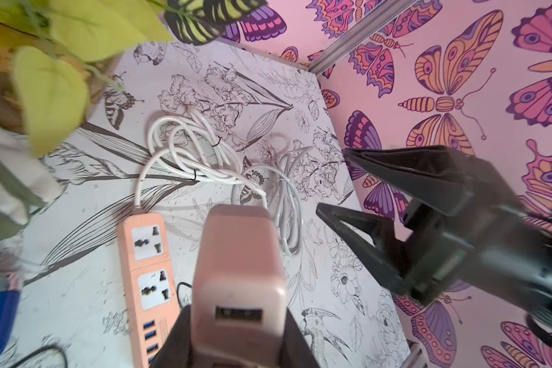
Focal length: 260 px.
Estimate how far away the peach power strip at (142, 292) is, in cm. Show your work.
Physical size ≈ 5.4 cm
Edges: (125, 295), (175, 289)
Apparent size = √((175 - 125)² + (295 - 289)²) = 50 px
Distance = focal length · physical size / apparent size = 260 · 5.4 / 50 = 28.1 cm
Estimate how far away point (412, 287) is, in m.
0.21
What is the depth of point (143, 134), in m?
0.38
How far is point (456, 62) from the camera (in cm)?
55.5
